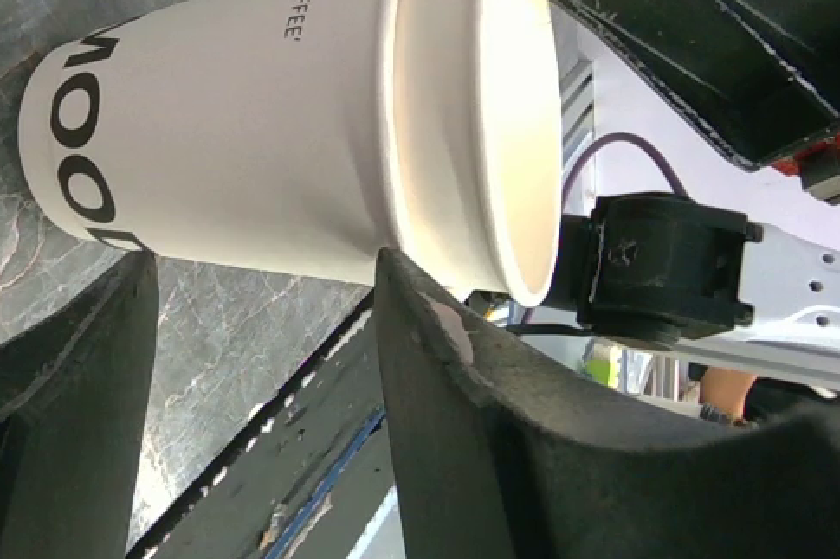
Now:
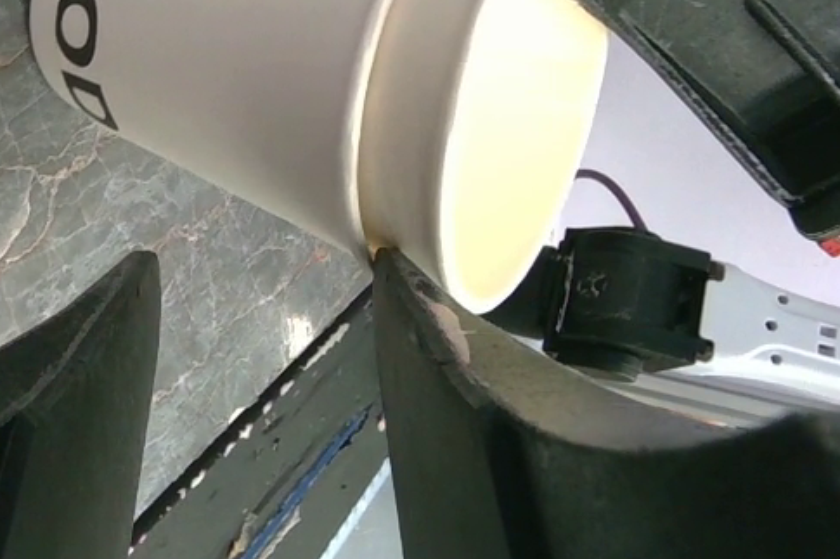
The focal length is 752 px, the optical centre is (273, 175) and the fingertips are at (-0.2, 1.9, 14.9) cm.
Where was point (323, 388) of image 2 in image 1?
[348, 376]
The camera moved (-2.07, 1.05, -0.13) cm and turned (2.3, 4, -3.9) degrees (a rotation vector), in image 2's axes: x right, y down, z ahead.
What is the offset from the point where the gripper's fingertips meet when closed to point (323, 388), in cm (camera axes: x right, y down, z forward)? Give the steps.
Same point in image 1: (348, 376)
Lens distortion: small
With the camera's turn undone = (348, 376) rotated by (-2.3, -4, 3.9) degrees = (281, 411)
Disparity in x = 281 - 323 = -42 px
Pixels from centre = 281 - 273 = 8 px
Depth = (focal length * move right - pixels from centre * move ahead) / disparity = (752 * (-2.07) - 8 * (-0.13)) / (-42) = (-1556.64 - (-1.04)) / (-42) = -1555.6 / (-42) = 37.0 cm
Right of the camera = (x - centre x) * depth / focal length = (323 - 273) * 37.0 / 752 = 2.5 cm
Down from the camera = (y - centre y) * depth / focal length = (388 - 175) * 37.0 / 752 = 10.5 cm
Offset = (right, down, depth) - fingertips = (2.5, 10.5, 37.0) - (-0.2, 1.9, 14.9) = (2.7, 8.6, 22.1) cm
Would closing now pinch that exact spot? no
